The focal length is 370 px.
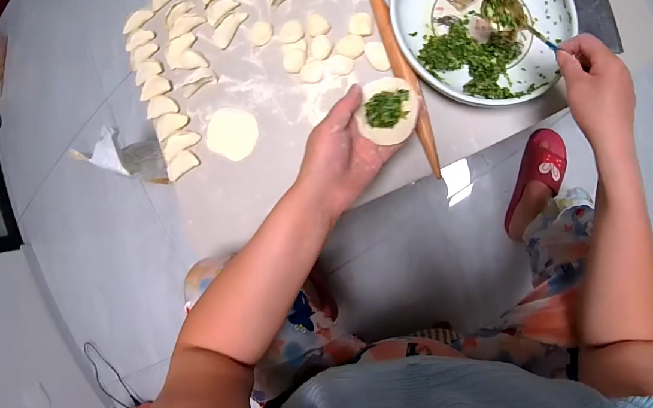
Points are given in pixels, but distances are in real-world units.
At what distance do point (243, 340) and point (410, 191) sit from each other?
0.56 metres

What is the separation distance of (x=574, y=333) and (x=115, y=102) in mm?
1249

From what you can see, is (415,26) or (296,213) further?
(415,26)

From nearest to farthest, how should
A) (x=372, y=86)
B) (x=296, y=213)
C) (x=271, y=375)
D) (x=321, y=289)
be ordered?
(x=296, y=213)
(x=372, y=86)
(x=271, y=375)
(x=321, y=289)

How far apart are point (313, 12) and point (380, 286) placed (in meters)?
0.60

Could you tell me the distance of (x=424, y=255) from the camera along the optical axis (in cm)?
80.8

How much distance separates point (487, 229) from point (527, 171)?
0.15m

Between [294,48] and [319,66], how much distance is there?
0.05 m

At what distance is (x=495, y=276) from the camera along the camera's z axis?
753 mm

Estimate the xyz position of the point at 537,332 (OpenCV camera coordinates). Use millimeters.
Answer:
(261, 170, 393)

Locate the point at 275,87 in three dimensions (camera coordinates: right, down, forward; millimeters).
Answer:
(-74, -164, 507)

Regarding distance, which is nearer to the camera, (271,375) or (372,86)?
(372,86)

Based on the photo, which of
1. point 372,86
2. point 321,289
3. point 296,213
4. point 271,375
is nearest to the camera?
point 296,213

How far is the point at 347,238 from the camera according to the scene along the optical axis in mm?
832

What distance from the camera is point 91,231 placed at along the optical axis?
1044 mm

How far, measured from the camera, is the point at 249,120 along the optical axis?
0.52 metres

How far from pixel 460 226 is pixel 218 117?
0.55 m

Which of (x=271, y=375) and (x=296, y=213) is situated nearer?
(x=296, y=213)

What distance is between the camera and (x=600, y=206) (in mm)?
278

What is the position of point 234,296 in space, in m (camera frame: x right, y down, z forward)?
(-0.088, 0.089, 0.340)

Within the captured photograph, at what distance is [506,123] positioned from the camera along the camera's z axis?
42.7cm

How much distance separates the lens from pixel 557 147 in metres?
0.68

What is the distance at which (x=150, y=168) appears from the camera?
0.73 m
